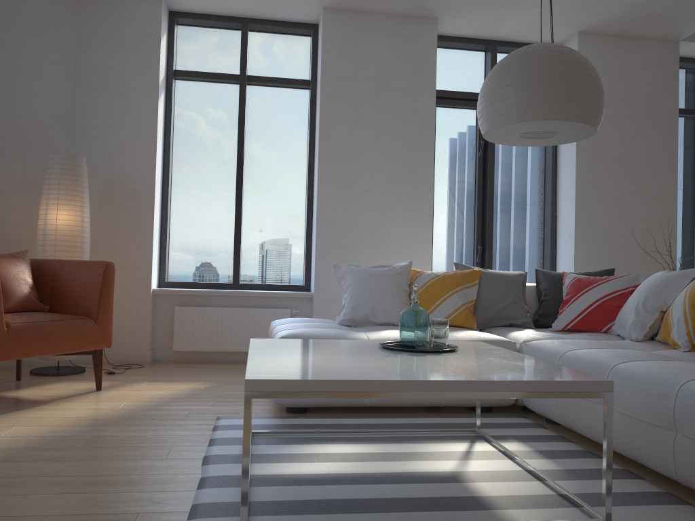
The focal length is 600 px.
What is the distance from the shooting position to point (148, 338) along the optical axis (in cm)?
478

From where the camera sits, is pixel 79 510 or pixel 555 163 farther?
pixel 555 163

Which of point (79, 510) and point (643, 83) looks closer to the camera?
point (79, 510)

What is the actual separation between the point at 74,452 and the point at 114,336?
2.46 meters

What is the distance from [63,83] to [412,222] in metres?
2.99

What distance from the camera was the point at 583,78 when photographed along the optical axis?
2696 millimetres

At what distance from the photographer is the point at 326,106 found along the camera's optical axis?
5041 mm

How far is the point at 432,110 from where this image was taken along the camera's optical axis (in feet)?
17.0

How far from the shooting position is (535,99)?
106 inches

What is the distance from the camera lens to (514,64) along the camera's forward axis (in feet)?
9.10

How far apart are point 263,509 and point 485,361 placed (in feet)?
2.96

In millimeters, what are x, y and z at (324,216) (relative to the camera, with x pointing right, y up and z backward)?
(-195, 370, -5014)

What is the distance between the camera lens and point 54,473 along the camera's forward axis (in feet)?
7.09

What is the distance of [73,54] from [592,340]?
14.2 ft

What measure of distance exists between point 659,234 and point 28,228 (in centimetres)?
529

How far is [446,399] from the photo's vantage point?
324cm

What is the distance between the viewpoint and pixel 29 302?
3.48 metres

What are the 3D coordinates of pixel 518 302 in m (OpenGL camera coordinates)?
(1.13, -0.28, -4.00)

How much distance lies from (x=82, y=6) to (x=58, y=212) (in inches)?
70.6

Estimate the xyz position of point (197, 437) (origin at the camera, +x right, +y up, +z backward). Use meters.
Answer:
(-0.67, -0.79, -2.68)

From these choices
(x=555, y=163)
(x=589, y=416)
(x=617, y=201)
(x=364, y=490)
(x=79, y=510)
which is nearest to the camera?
(x=79, y=510)

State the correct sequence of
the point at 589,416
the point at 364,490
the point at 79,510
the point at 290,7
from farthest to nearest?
the point at 290,7 → the point at 589,416 → the point at 364,490 → the point at 79,510

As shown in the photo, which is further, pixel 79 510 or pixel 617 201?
pixel 617 201
